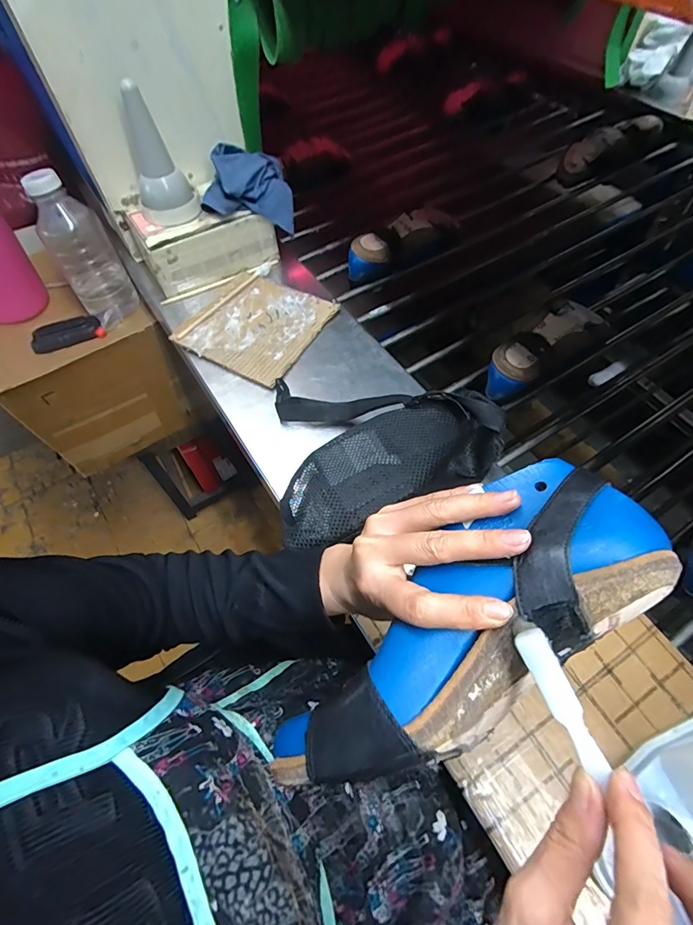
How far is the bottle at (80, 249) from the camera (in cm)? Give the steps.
Opposite edges: (33, 171), (124, 318)
Actual span ≈ 27.5 cm
Apparent span = √((124 - 33)² + (318 - 171)²) = 173 px
Focal length ≈ 430 px
Distance from the camera = focal length · actual span / apparent span = 430 · 27.5 / 173 = 68.4 cm
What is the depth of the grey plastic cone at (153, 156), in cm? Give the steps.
Opposite edges: (121, 81), (198, 217)
Actual span ≈ 20.5 cm
Apparent span = √((198 - 121)² + (217 - 81)²) = 156 px
Distance from the camera = focal length · actual span / apparent span = 430 · 20.5 / 156 = 56.5 cm
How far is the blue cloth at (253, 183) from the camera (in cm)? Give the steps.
Opposite edges: (202, 196), (294, 222)
Actual span ≈ 14.0 cm
Apparent span = √((294 - 202)² + (222 - 196)²) = 96 px
Distance from the camera = focal length · actual span / apparent span = 430 · 14.0 / 96 = 62.7 cm
